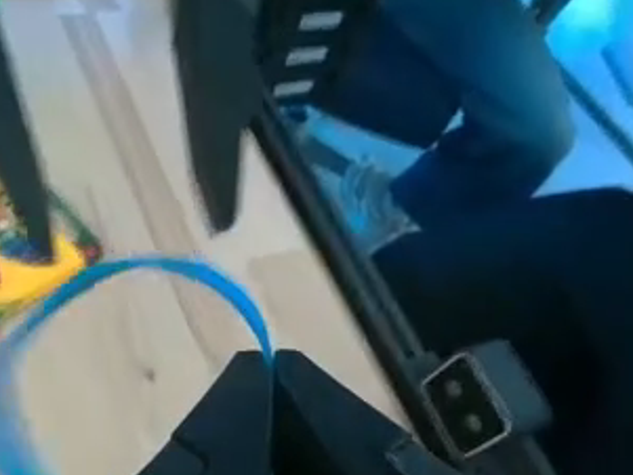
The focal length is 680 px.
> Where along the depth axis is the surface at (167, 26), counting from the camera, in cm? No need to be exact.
50
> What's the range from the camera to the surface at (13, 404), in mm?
297
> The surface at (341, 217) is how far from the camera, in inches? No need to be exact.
17
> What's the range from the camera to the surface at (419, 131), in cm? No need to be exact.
99
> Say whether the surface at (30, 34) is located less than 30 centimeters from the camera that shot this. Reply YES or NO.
NO
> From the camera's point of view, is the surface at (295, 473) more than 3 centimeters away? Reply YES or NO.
YES
